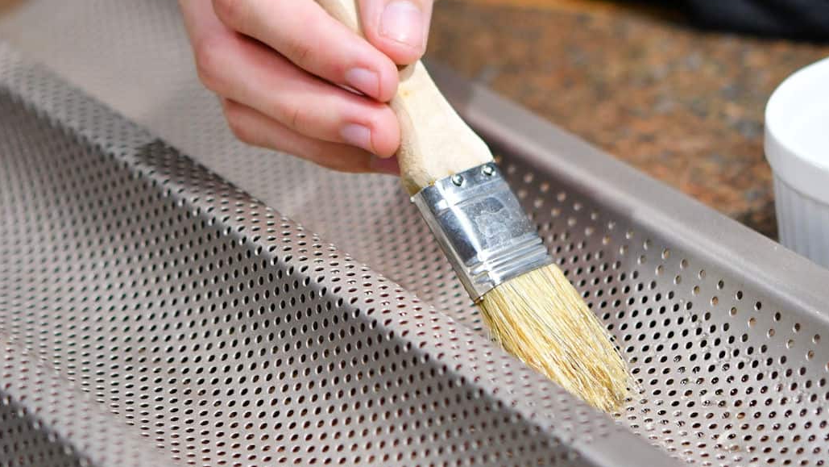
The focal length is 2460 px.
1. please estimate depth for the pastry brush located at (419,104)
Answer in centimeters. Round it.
60 cm
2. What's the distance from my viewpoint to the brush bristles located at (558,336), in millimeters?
574 mm
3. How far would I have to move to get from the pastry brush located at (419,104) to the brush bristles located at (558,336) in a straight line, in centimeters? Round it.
7 cm
